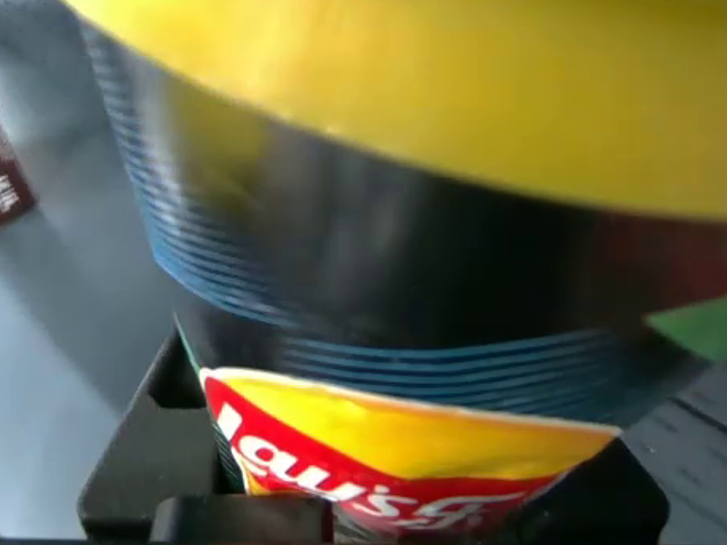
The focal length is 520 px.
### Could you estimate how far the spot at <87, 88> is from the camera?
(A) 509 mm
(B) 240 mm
A

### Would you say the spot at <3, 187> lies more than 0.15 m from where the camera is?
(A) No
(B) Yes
B

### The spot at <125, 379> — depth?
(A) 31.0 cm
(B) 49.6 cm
A

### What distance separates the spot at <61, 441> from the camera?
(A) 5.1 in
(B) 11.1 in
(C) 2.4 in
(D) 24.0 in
B

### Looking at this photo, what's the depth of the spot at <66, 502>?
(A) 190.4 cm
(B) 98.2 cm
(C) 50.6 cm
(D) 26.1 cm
D

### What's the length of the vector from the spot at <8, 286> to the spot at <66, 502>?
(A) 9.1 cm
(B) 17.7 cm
B

